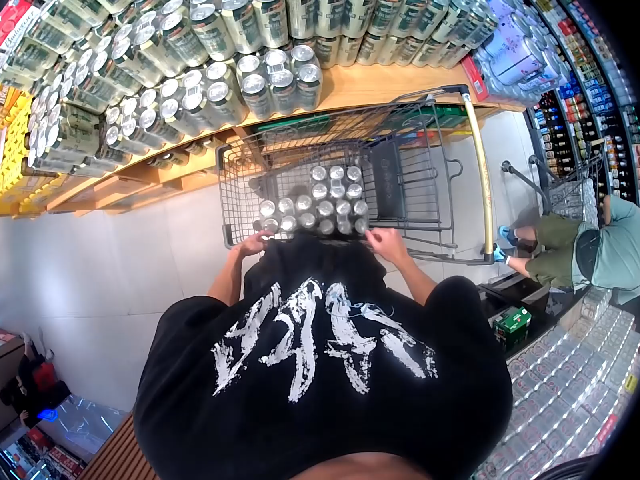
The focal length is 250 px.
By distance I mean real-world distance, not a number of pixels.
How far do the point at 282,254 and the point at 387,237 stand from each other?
28.3cm

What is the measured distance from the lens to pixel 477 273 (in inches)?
60.47

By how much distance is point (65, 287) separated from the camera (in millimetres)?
1685

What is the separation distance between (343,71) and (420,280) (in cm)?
63.6

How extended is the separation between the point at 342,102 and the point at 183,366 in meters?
0.720

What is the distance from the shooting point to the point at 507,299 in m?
1.218

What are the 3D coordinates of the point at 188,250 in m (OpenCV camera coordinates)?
(-0.731, 0.061, 1.233)

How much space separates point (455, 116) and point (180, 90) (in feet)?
3.376

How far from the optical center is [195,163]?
951mm

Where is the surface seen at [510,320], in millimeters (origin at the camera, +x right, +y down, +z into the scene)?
(1074, 434, 1002)

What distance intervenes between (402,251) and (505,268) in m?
1.500

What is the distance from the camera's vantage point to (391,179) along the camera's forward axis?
0.800 metres

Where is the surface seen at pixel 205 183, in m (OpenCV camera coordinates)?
(-0.628, -0.319, 1.235)

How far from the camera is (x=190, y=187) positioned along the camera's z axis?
4.087 ft

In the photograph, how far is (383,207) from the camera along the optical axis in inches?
34.11

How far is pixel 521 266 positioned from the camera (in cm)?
112.2

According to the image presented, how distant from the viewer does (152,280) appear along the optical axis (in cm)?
130.6
